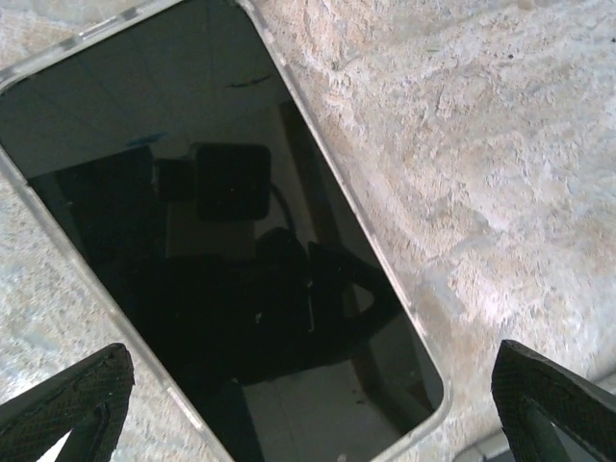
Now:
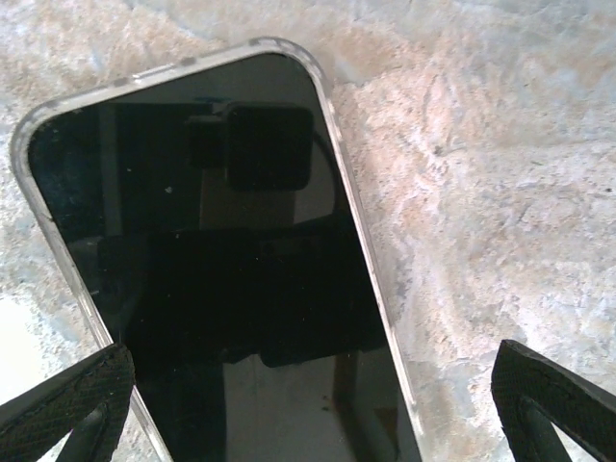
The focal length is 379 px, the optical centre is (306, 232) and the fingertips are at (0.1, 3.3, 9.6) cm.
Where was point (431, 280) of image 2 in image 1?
[374, 190]
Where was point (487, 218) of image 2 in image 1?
[405, 116]
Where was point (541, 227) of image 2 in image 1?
[460, 110]
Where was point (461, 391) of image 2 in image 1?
[443, 290]
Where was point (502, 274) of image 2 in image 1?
[440, 165]
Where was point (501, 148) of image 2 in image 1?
[394, 46]
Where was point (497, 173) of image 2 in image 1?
[399, 71]
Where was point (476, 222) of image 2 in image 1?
[397, 123]
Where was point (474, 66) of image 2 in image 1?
out of view
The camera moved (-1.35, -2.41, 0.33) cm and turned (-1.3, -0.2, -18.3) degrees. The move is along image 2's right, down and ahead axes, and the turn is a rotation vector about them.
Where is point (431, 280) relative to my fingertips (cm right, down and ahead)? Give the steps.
Match in image 1: (374, 190)
Lens distortion: small
With the camera's turn undone = (374, 190) rotated by (1.3, 0.2, 18.3) degrees = (387, 205)
Shift in y = 205 - 280 = -75 px
Pixels from centre = 205 - 232 = -27 px
Depth = (focal length * move down - pixels from centre * move ahead) / shift = (379 * (-2.41) - (-27) * 0.33) / (-75) = (-913.39 - (-8.91)) / (-75) = -904.48 / (-75) = 12.1 cm
Right of the camera = (x - centre x) * depth / focal length = (431 - 306) * 12.1 / 379 = 4.0 cm
Down from the camera = (y - centre y) * depth / focal length = (280 - 232) * 12.1 / 379 = 1.5 cm
From the fingertips = (right, down, depth) - fingertips = (4.0, 1.5, 12.1) - (0.1, 3.3, 9.6) = (3.9, -1.8, 2.5) cm
Between the fingers? no
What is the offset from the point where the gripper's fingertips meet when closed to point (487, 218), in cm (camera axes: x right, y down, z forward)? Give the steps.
Match in image 1: (405, 116)
Lens distortion: small
With the camera's turn undone = (405, 116) rotated by (1.3, 0.2, 18.3) degrees = (440, 144)
Shift in y = 144 - 218 = -74 px
Pixels from centre = 144 - 232 = -88 px
Depth = (focal length * move down - pixels from centre * move ahead) / shift = (379 * (-2.41) - (-88) * 0.33) / (-74) = (-913.39 - (-29.04)) / (-74) = -884.35 / (-74) = 12.0 cm
Right of the camera = (x - centre x) * depth / focal length = (487 - 306) * 12.0 / 379 = 5.7 cm
Down from the camera = (y - centre y) * depth / focal length = (218 - 232) * 12.0 / 379 = -0.4 cm
From the fingertips = (right, down, depth) - fingertips = (5.7, -0.4, 12.0) - (0.1, 3.3, 9.6) = (5.6, -3.7, 2.4) cm
Between the fingers? no
